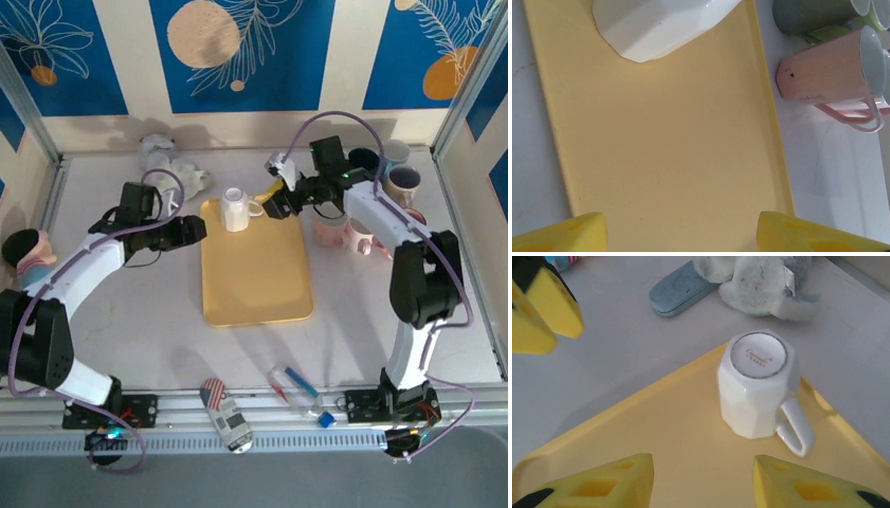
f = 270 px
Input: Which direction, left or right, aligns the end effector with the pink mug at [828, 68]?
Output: right
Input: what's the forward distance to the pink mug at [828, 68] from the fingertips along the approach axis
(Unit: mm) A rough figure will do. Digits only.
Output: 242
